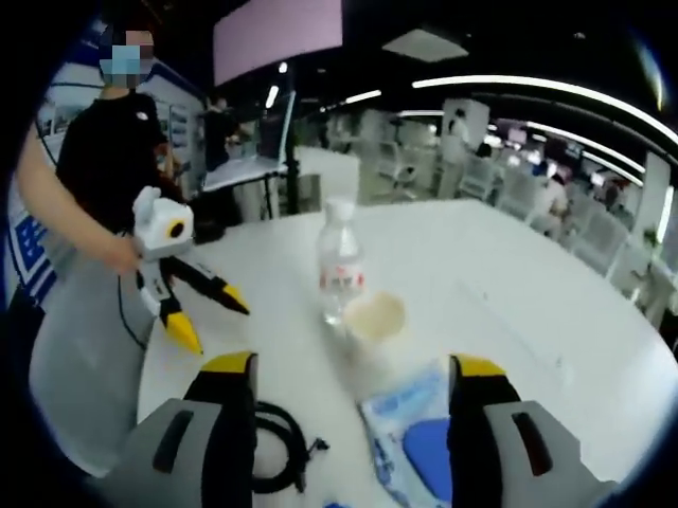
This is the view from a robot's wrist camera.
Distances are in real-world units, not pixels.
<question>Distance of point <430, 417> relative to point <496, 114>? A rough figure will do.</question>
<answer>556 centimeters.</answer>
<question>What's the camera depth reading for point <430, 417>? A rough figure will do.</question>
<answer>18 centimeters.</answer>
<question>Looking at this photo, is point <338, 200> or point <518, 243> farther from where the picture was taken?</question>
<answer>Point <518, 243>.</answer>
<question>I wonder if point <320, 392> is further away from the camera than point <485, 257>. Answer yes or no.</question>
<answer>No.</answer>
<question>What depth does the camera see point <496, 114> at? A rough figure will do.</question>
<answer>337 centimeters.</answer>
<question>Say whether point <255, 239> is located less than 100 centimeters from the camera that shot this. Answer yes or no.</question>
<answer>Yes.</answer>
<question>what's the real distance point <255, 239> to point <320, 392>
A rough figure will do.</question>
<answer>43 centimeters.</answer>
